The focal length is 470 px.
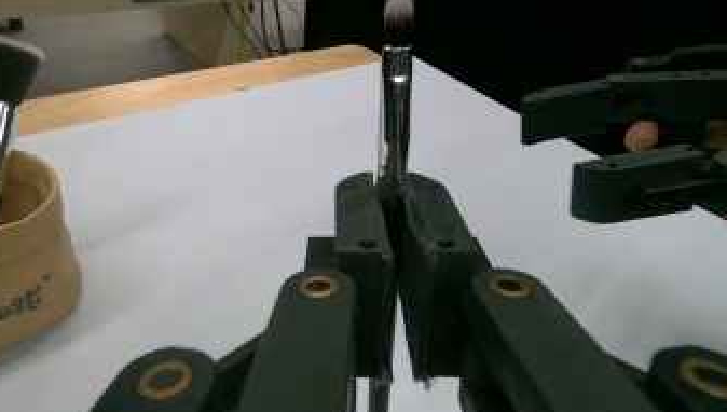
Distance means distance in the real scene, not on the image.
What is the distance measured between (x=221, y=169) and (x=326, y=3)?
4.152 feet

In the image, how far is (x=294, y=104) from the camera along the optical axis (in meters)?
0.48

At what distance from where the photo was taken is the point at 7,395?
213 mm

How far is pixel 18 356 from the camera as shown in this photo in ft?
0.74

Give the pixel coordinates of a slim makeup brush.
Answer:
[395, 98]

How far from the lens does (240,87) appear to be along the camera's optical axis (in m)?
0.53

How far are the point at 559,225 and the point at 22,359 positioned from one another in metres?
0.39

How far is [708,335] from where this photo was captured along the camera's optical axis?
341 mm

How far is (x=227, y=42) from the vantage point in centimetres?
169.2

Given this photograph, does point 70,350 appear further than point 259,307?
No

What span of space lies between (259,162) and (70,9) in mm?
1216

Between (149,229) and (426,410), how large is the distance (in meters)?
0.21

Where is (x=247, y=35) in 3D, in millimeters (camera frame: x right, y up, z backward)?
(-430, 629, -1678)

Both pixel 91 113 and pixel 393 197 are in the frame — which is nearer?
pixel 393 197

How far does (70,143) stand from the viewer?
359 mm

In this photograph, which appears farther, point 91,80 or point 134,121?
point 91,80

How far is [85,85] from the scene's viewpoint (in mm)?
1543

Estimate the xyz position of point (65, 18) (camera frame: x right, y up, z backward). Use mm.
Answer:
(-1278, 805, -1899)
